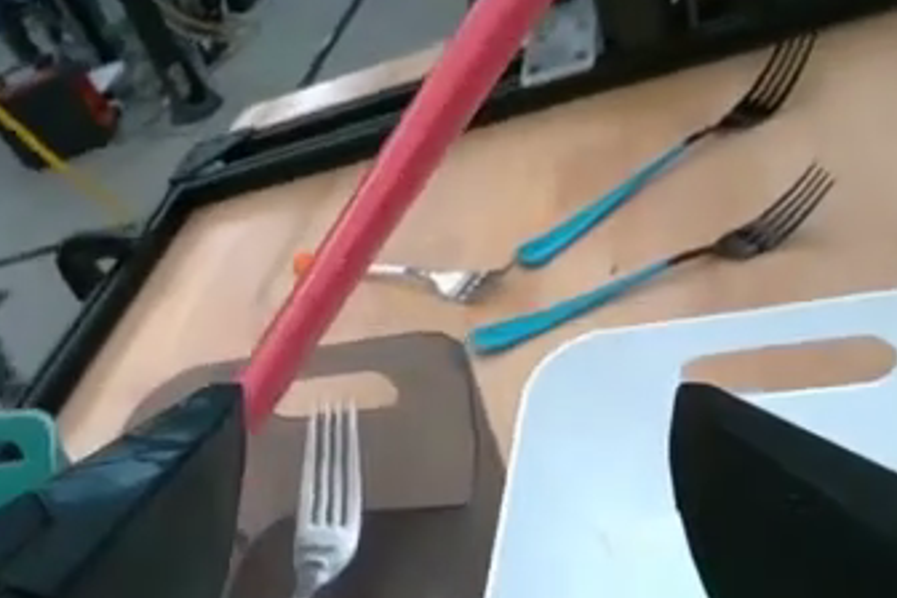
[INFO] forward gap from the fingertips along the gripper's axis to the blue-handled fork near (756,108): 15 inches
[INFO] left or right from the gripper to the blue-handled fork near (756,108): Right
